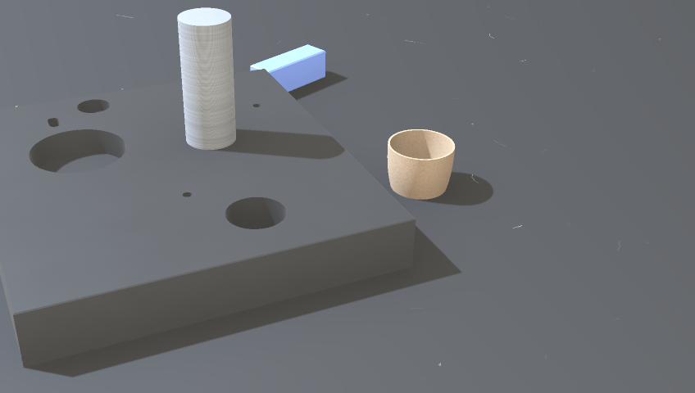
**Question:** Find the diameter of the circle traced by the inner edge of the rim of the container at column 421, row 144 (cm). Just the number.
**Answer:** 3.3

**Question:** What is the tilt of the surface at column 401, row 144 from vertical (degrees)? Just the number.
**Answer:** 2

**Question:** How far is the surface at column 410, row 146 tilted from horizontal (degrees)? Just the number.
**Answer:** 86

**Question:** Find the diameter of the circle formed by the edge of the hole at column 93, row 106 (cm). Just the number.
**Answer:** 1.8

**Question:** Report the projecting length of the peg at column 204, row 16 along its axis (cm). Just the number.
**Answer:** 6.6

